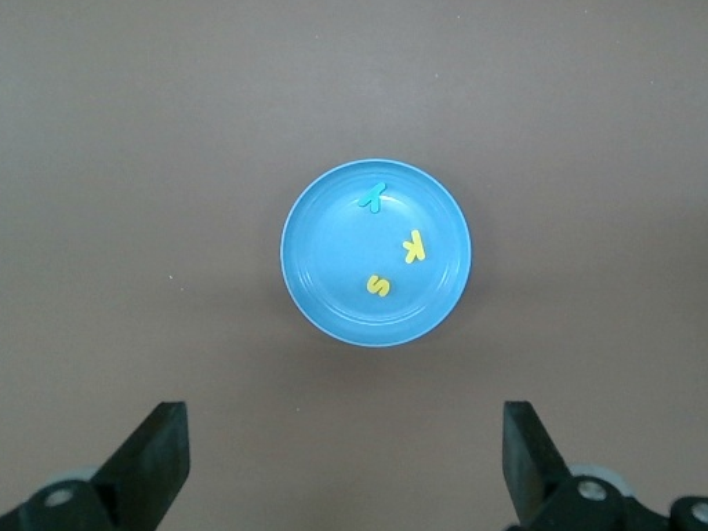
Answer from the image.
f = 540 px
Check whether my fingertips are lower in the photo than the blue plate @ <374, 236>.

yes

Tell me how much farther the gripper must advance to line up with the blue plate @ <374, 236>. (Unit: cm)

41.1cm

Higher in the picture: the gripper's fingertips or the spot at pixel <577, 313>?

the spot at pixel <577, 313>

